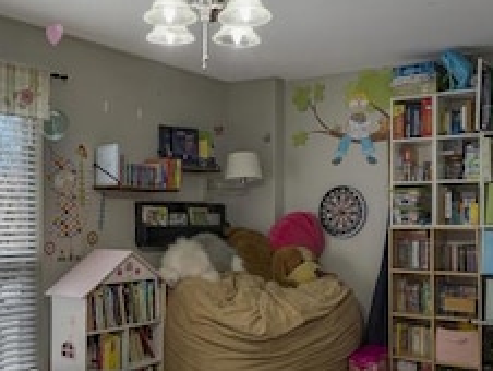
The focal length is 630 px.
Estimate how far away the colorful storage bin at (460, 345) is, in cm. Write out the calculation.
Opposite edges: (434, 347), (481, 347)
True span ~ 29.6 cm
Span in the image = 481 - 434 = 47 px
Distance = focal length * true span / span in the image = 630 * 29.6 / 47 = 396.8 cm
